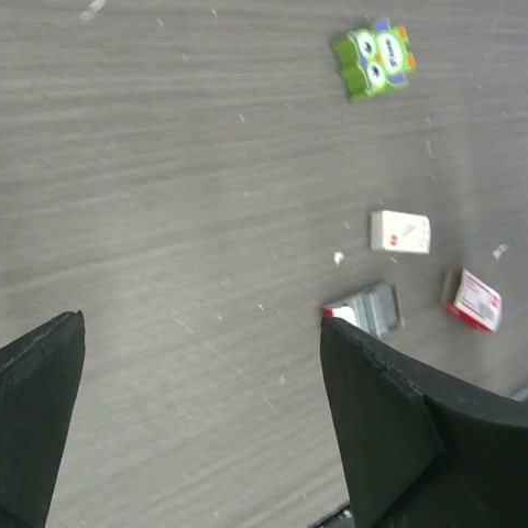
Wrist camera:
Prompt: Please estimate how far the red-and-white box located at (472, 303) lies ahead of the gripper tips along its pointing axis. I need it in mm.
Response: 169 mm

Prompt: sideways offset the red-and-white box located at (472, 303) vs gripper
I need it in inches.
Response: right 9.6 in

